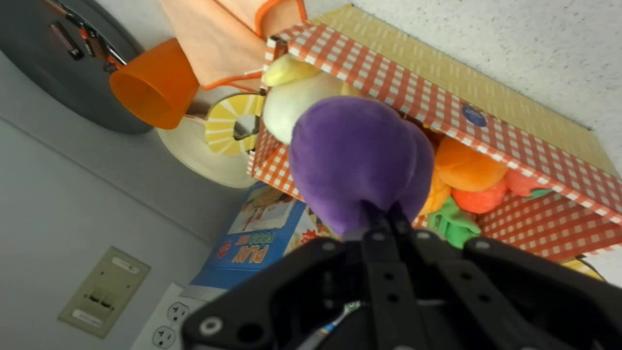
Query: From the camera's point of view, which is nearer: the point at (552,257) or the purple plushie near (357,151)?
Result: The purple plushie near (357,151)
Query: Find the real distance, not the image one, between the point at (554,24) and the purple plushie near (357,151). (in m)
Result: ~0.187 meters
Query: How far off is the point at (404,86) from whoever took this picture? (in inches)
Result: ~8.8 inches
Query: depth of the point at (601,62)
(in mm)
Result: ~244 millimeters
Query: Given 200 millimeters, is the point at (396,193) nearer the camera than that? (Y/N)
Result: Y
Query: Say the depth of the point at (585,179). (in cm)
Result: ~22.8 centimeters
